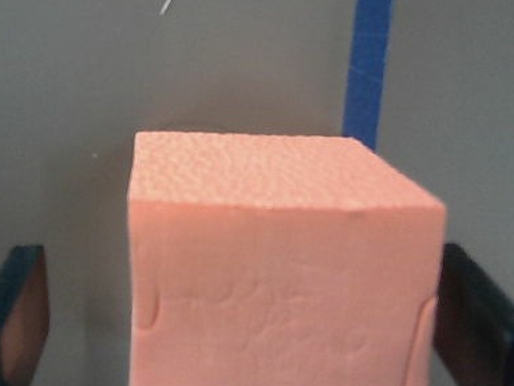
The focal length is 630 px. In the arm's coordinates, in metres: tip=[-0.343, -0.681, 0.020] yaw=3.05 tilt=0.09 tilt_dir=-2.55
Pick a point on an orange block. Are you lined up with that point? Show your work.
Orange block: at (288, 251)
Where the gripper would land: (232, 263)
Gap right in the picture ≈ 0.005 m
Gap up in the picture ≈ 0.020 m
Picture right, in the arm's axes = (cos(yaw), sin(yaw)) = (cos(3.05), sin(3.05)) = (-0.996, 0.091)
Picture up, in the arm's axes = (-sin(yaw), cos(yaw)) = (-0.091, -0.996)
Move = gap right × picture right + gap up × picture up = 0.005 × (-0.996, 0.091) + 0.020 × (-0.091, -0.996) = (-0.007, -0.019) m
Target = tip + move = (-0.343, -0.681) + (-0.007, -0.019) = (-0.350, -0.700) m
Length of the move = √((-0.007)² + (-0.019)²) = 0.02025 m
Lined up (within 0.02 m)? 0.02025 ≥ 0.02, so no
